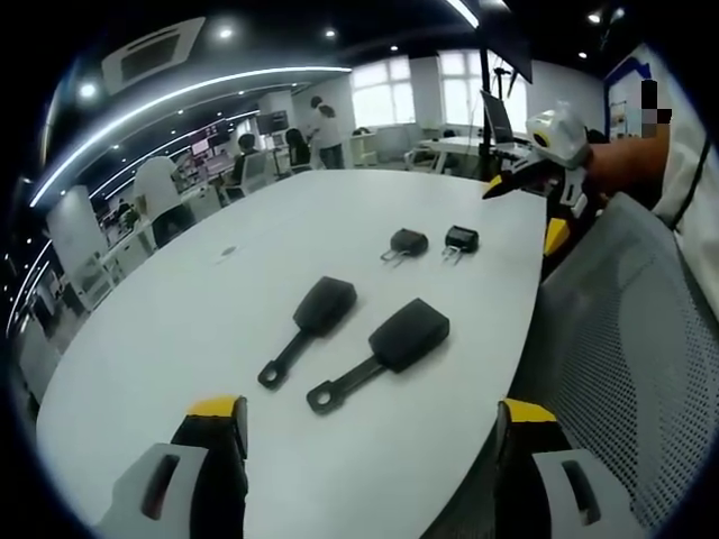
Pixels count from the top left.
How far does the point at (360,157) lie from the point of view of this shot? Report lengths in cm. No need to be exact.
333 cm
How far does the point at (373,354) lie from the point of view of this shot? Report lengths in cm. No need to be exact.
23 cm
distance the point at (360,157) and the point at (507,416)
Report lengths in cm. No need to be exact.
384 cm
Which of the point at (479,390) and the point at (397,215) is at the front, depth-wise?
the point at (479,390)
For this image, is the point at (256,431) less than 40 cm away from the camera?
yes
I want the depth gap: how far behind the point at (507,416) is the point at (307,462)? Report lengths in cm. No need to be exact.
8 cm
